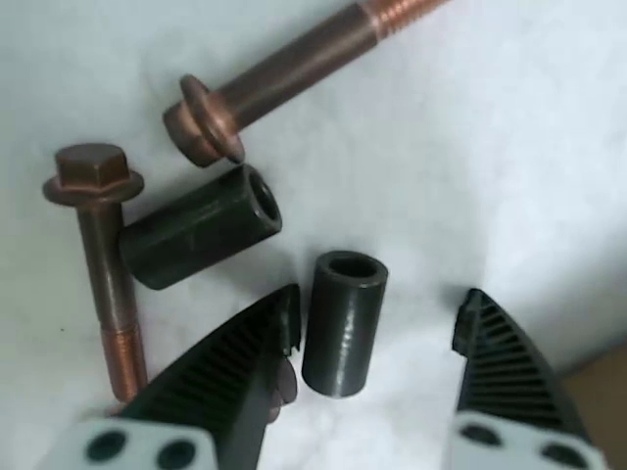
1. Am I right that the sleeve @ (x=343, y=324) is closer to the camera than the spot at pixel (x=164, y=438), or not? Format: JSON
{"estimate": false}
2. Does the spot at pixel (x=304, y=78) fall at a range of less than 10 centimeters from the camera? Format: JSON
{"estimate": true}
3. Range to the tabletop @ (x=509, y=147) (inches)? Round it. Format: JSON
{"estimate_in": 4}
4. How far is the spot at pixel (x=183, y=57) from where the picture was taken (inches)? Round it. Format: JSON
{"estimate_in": 4}
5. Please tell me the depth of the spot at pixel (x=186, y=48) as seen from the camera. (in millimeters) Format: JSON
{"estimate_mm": 94}
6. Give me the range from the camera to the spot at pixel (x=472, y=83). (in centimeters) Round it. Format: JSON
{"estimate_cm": 10}
